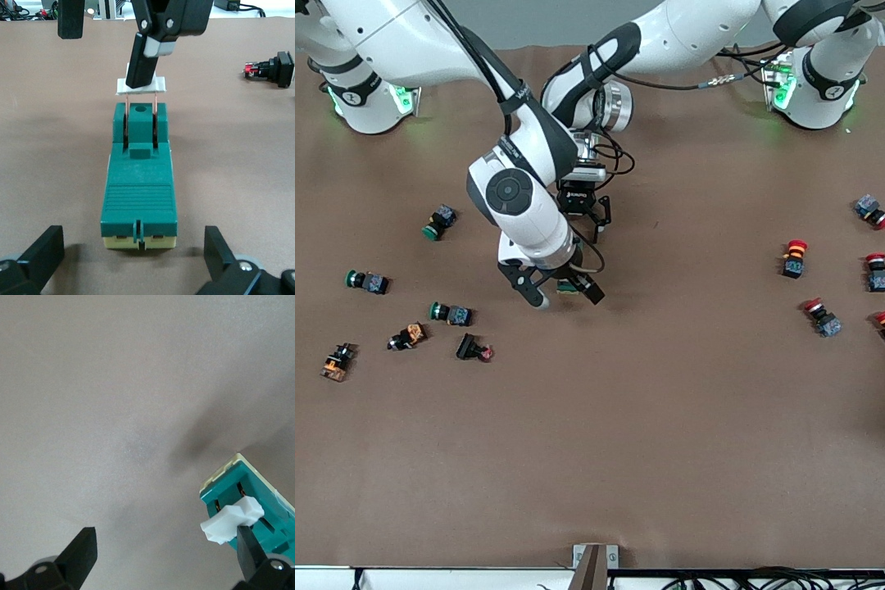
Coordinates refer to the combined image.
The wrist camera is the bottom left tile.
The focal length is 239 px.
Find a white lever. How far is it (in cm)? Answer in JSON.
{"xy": [229, 522], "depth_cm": 14.4}
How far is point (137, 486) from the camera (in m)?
0.220
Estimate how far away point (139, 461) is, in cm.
21.2
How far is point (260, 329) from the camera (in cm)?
16.6
